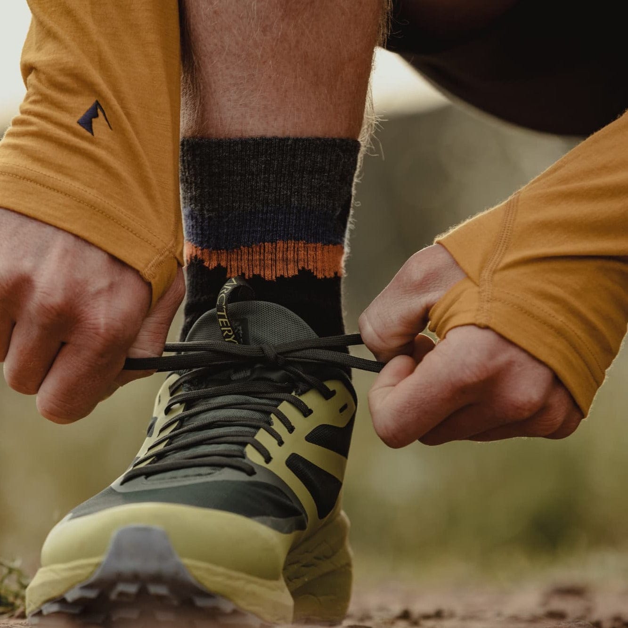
- the olive green shoe upper span across: 10.7 cm
- greater camera distance (the yellow shoe sole, the olive green shoe upper): the olive green shoe upper
- d(the olive green shoe upper seen at (245, 424), the yellow shoe sole seen at (197, 583)): 9.6 cm
